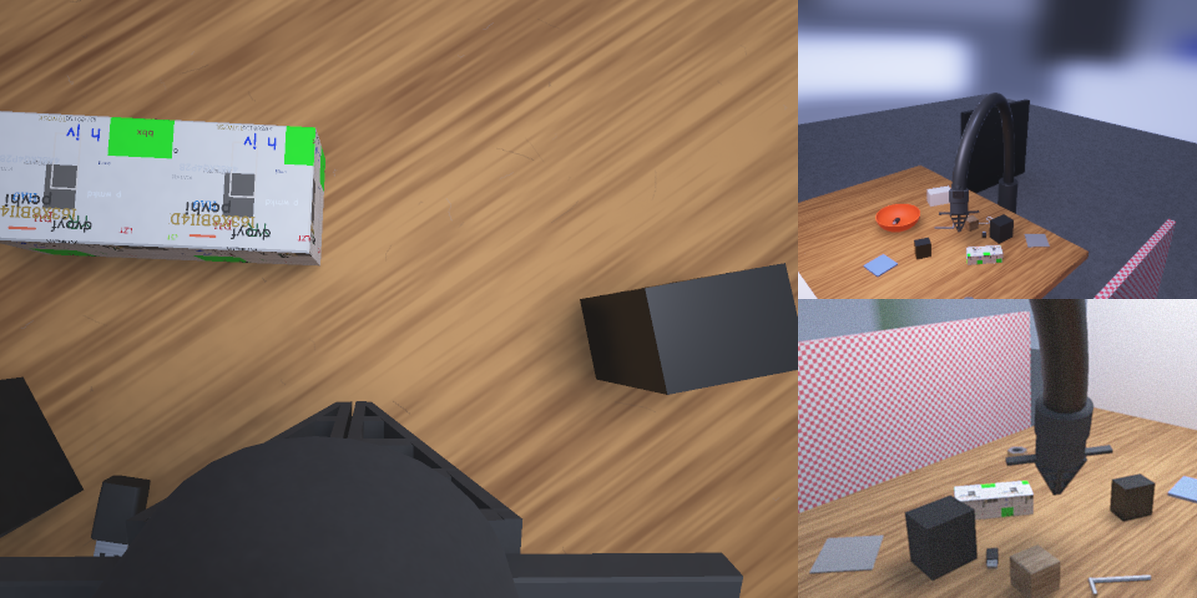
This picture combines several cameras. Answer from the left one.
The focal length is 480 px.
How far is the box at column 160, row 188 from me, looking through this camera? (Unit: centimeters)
16.7
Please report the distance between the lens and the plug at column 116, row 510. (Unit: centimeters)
18.1
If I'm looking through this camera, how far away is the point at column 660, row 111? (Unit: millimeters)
211
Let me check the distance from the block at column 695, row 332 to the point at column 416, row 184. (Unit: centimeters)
11.7
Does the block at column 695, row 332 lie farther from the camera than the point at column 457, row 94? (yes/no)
no
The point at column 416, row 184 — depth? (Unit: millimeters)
204
